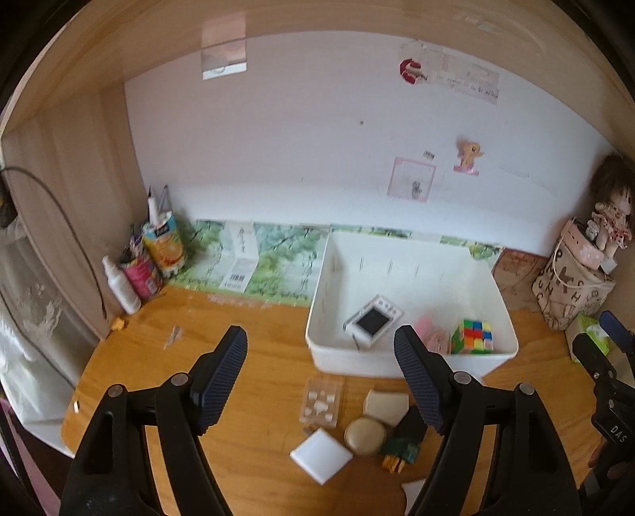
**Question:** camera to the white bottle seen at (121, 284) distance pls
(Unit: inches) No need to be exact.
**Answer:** 14 in

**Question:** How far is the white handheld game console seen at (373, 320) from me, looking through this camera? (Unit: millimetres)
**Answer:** 363 mm

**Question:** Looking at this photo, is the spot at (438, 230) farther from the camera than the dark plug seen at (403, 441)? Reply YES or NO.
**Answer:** YES

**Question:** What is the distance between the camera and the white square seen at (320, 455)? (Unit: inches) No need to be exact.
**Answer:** 8 in

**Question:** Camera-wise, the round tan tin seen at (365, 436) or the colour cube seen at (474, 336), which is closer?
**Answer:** the round tan tin

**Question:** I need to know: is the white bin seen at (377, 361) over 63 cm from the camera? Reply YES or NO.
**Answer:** NO

